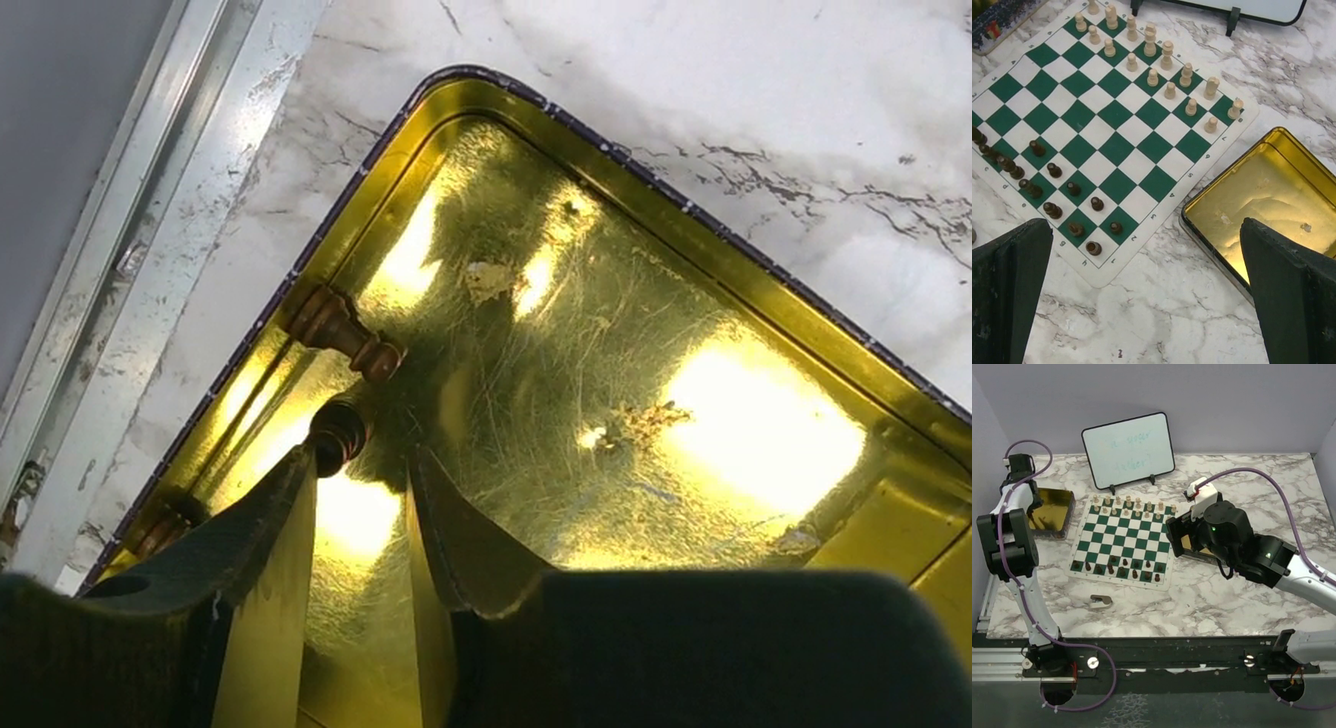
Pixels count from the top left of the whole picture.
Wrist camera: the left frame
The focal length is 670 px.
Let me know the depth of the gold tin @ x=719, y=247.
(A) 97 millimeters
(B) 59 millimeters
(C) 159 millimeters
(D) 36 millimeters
(C)
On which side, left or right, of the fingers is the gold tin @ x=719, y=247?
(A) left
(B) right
(B)
